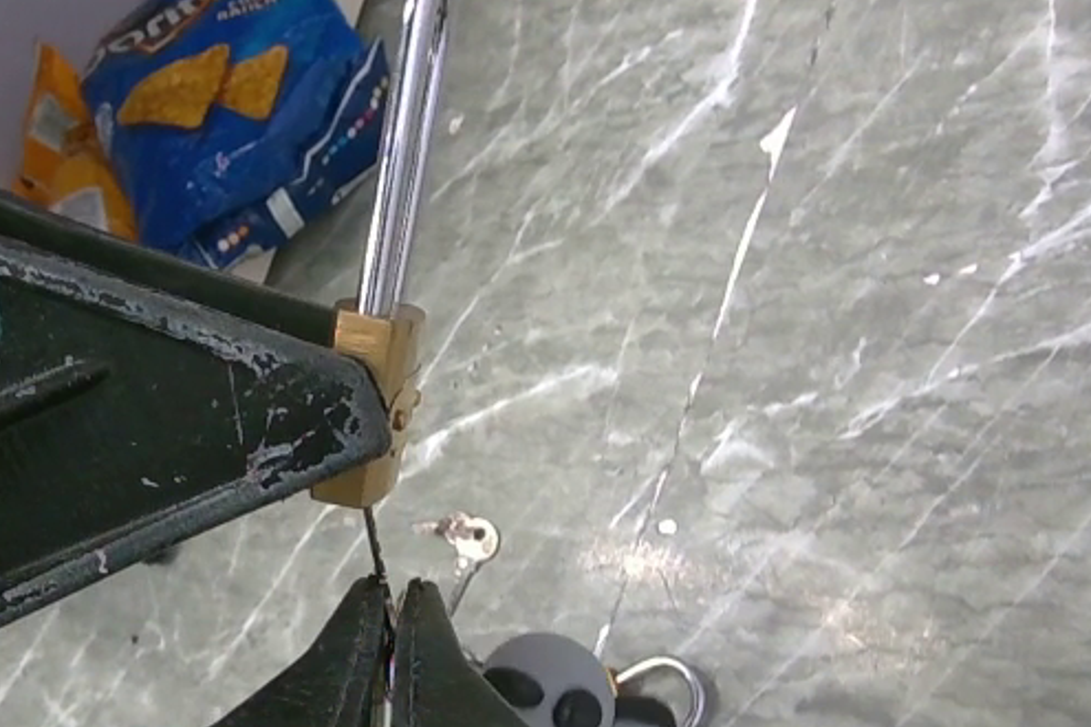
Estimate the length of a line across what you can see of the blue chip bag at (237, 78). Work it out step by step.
Actual size ≈ 15.1 cm
Edges: (108, 153), (343, 17)
Apparent size = √((343 - 108)² + (153 - 17)²) = 272 px
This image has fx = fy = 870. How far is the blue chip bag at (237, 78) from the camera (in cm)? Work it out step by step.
Depth = focal length · actual size / apparent size = 870 · 15.1 / 272 = 48.3 cm
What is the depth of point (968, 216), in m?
0.289
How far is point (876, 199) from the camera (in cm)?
31.0
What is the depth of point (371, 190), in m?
0.479
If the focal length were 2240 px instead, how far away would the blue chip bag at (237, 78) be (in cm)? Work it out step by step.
Depth = focal length · actual size / apparent size = 2240 · 15.1 / 272 = 124.4 cm
